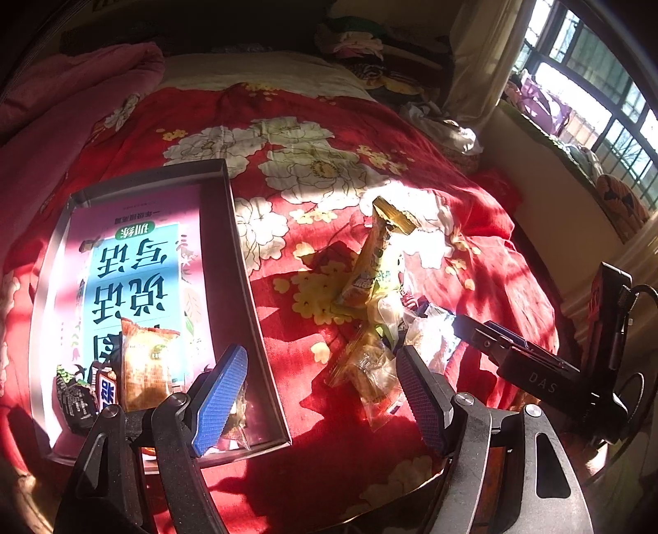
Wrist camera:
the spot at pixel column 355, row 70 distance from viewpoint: 1.13 m.
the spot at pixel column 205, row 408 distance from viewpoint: 0.07 m.
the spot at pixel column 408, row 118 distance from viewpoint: 1.20 m.
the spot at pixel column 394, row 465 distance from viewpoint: 0.16 m.
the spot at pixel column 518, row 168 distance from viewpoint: 1.13 m.
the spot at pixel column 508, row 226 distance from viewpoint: 0.36 m.
